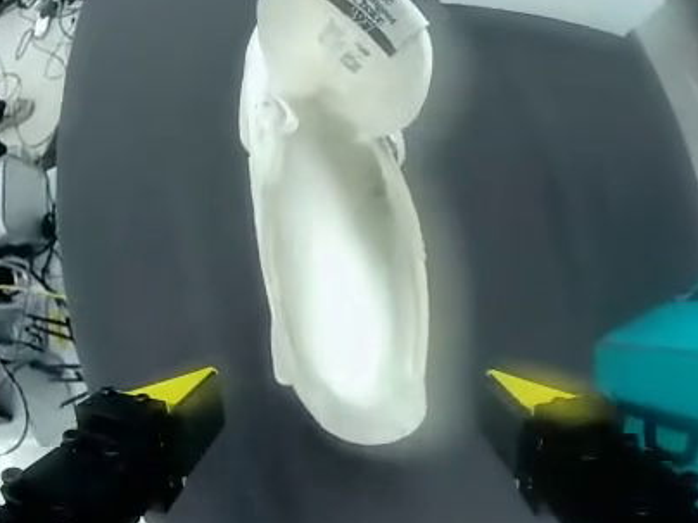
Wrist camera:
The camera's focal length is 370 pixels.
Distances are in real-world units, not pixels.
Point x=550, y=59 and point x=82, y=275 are 46.6cm apart.
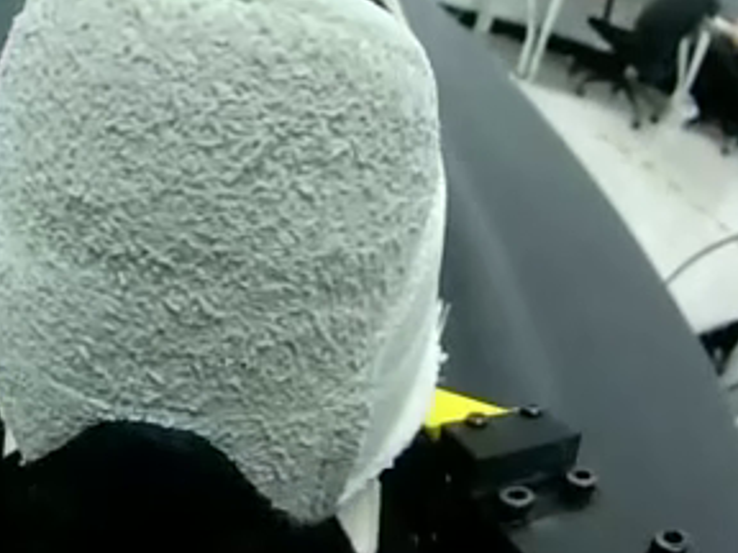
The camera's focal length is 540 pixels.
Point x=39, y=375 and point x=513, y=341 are 16.3cm apart.
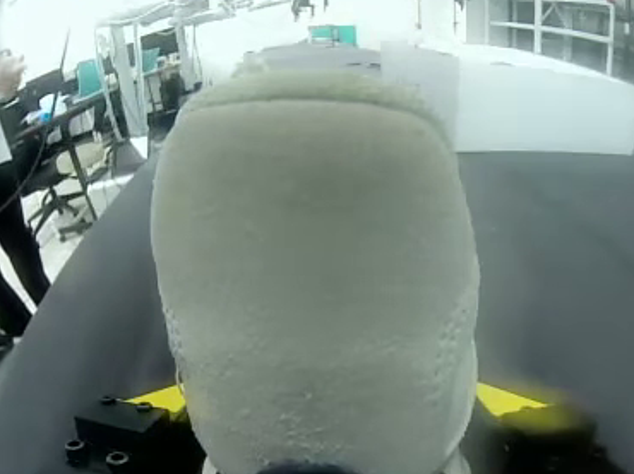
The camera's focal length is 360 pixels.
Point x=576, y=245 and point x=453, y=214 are 20.6cm apart.
